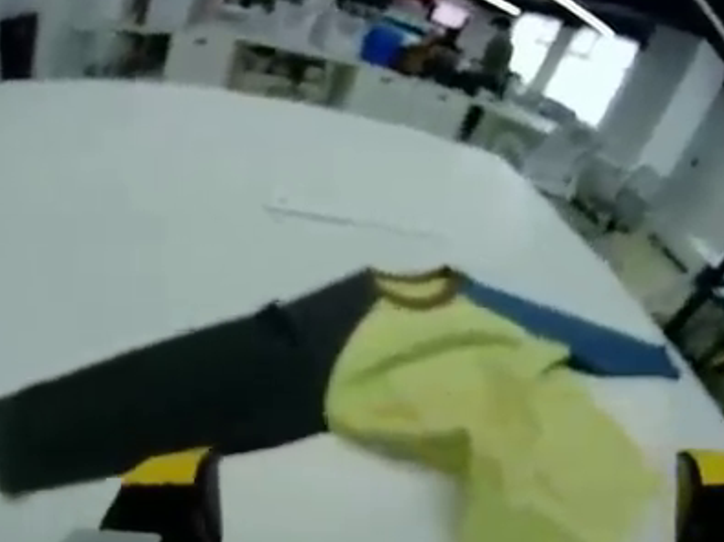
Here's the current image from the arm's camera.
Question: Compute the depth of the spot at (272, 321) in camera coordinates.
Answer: 14.9 inches

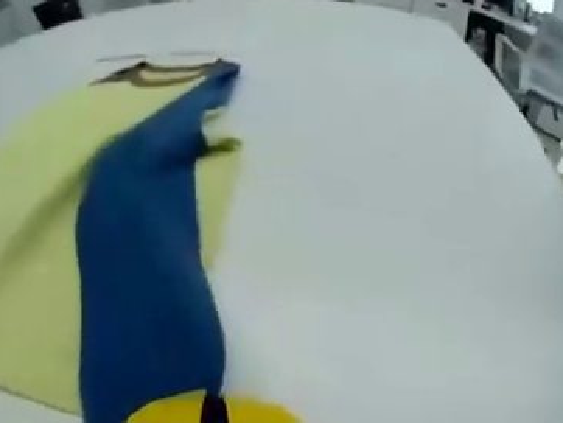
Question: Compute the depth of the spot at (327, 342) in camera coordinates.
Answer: 6.4 inches

